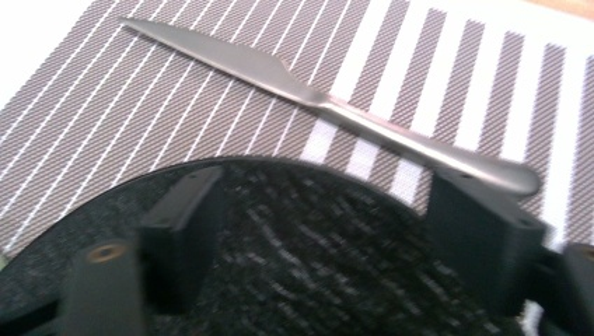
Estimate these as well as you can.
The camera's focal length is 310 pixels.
Length of the straight line joining the striped placemat located at (x=140, y=105) and the metal knife located at (x=329, y=105)? Use metres.
=> 0.097
Length of the straight line joining pixel (x=21, y=277) and pixel (x=58, y=270)? Use metres.
=> 0.011
Length of the straight line joining pixel (x=307, y=224) and pixel (x=276, y=212)? Use metres.
=> 0.013
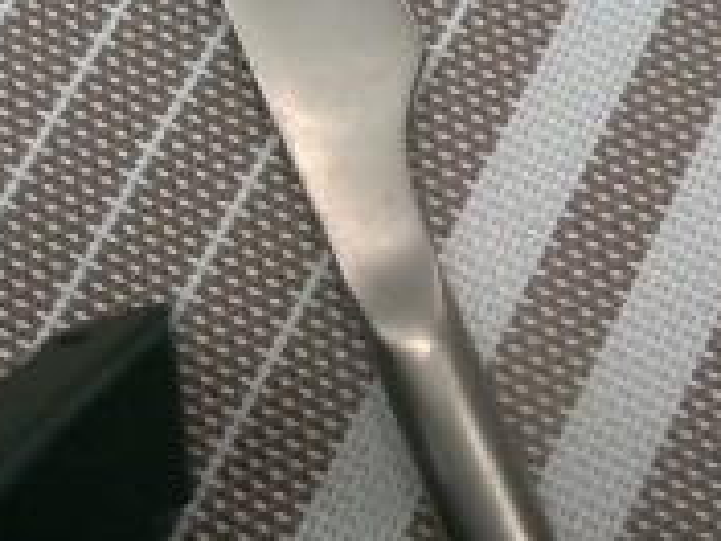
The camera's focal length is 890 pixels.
Length of the straight line joining pixel (x=505, y=301) and the knife located at (x=362, y=165)? Use metres.
=> 0.024
Length of the straight line joining pixel (x=223, y=141) and pixel (x=677, y=243)? Use metres.
=> 0.057
Length of the straight line joining pixel (x=329, y=395) and pixel (x=669, y=96)? Use metres.
=> 0.055
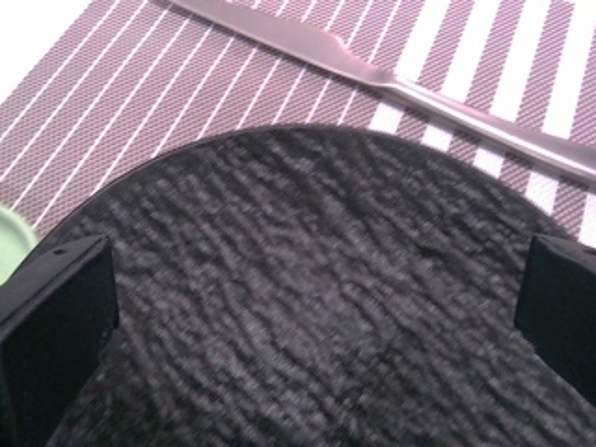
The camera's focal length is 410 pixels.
Length of the straight line joining the metal knife located at (x=403, y=84) and the dark speckled plate located at (x=330, y=298)? Use metres.
=> 0.100
Length of the straight line joining pixel (x=136, y=162) and pixel (x=358, y=110)? Use metres.
=> 0.096
Length of the straight line joining pixel (x=138, y=380) and pixel (x=310, y=315)? Use metres.
=> 0.057
